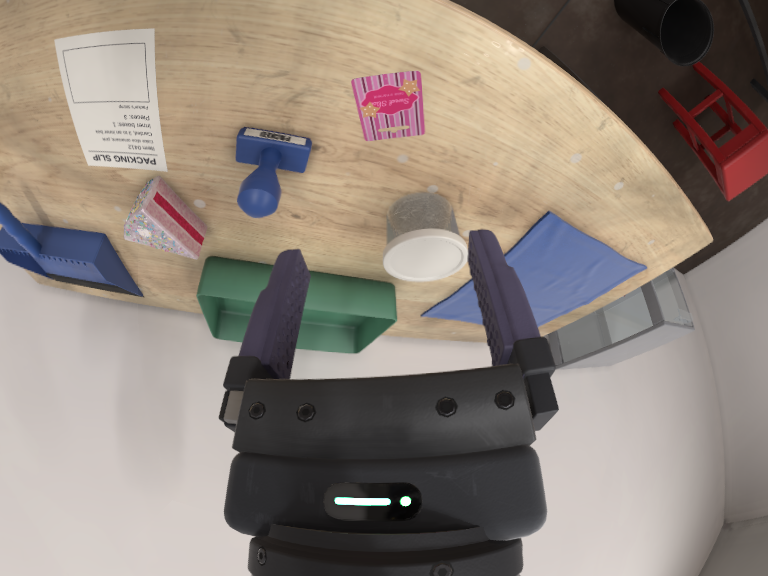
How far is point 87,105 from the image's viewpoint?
0.150 m

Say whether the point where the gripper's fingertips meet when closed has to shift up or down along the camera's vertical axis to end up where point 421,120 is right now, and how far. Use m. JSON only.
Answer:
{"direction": "up", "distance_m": 0.118}

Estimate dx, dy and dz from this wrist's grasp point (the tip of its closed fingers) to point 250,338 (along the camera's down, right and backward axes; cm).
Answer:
(3.1, -4.4, 3.4)

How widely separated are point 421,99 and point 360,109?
4.7 centimetres

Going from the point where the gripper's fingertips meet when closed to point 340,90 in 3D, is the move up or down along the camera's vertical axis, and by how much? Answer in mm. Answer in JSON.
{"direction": "up", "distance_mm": 130}

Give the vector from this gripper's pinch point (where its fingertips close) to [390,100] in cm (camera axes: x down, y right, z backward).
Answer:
(-12.6, 0.4, -7.6)

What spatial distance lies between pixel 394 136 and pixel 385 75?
57mm

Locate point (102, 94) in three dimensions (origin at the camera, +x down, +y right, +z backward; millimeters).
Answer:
(-160, -232, -148)

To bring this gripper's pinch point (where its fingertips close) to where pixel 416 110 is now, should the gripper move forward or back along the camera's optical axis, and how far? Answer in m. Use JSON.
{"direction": "forward", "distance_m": 0.085}

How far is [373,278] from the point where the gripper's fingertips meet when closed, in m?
0.326

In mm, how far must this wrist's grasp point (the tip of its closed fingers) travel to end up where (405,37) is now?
153

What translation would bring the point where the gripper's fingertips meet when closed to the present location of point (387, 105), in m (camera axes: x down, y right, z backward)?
(-0.123, 0.002, -0.080)

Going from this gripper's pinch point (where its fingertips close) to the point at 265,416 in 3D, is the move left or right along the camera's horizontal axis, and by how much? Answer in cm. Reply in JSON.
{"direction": "left", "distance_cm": 2.8}

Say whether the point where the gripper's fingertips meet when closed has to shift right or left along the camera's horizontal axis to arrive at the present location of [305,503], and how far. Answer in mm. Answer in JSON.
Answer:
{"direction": "left", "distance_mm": 16}

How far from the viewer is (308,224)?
0.337 m

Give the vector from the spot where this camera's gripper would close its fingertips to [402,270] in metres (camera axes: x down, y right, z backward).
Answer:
(-0.004, 0.018, -0.190)

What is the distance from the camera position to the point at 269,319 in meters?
0.101

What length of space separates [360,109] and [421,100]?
0.047 metres

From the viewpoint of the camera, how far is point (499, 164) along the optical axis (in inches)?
10.40

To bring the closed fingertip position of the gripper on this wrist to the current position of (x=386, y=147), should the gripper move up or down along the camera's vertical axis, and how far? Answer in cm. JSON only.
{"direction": "up", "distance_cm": 10.5}
